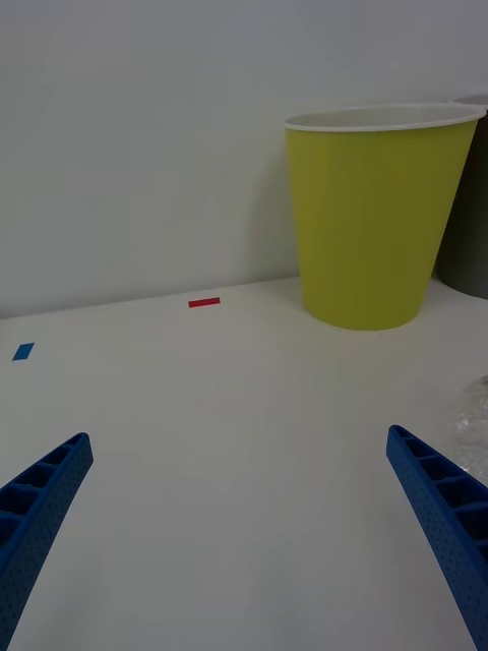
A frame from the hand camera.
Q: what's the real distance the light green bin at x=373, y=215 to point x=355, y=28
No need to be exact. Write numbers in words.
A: twenty-six centimetres
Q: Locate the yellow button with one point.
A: no yellow button in this image
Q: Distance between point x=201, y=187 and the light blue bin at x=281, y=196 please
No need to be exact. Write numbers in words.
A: light blue bin not visible
